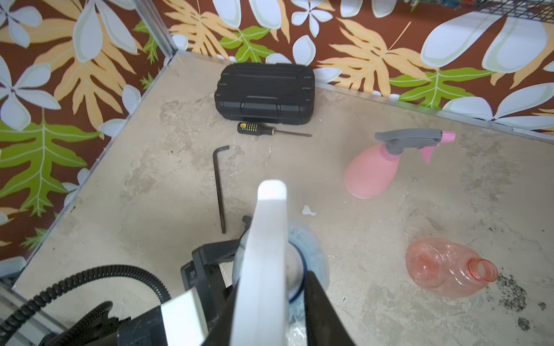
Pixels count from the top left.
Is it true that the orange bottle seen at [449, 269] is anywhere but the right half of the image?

no

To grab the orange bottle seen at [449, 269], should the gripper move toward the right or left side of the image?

right

